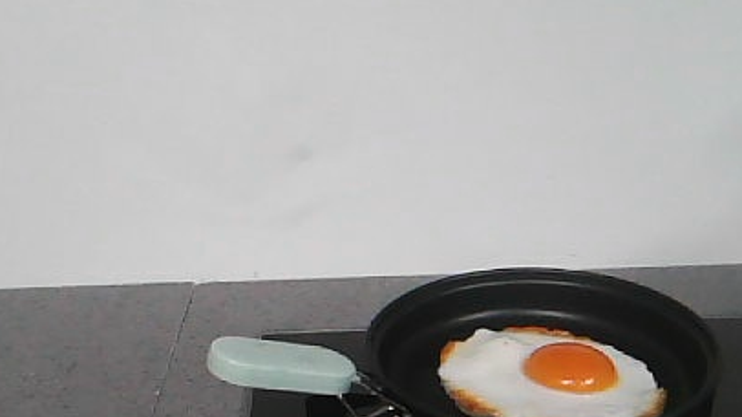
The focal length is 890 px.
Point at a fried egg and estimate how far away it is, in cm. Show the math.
Pixel: (530, 377)
Endpoints: (441, 379), (655, 379)
Span in pixels = 655 - 441 = 214 px
Actual span: about 10.0 cm
Distance from the camera = focal length * actual span / span in pixels = 890 * 10.0 / 214 = 41.6 cm
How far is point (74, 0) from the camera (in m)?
0.620
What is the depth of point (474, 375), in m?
0.434
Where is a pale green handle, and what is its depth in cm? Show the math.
Pixel: (251, 363)
Endpoints: (209, 358), (356, 375)
Span in pixels = sqrt((356 - 209)^2 + (375 - 358)^2) = 148 px
Actual span: about 6.4 cm
Distance from the camera = focal length * actual span / span in pixels = 890 * 6.4 / 148 = 38.5 cm
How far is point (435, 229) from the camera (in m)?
0.710
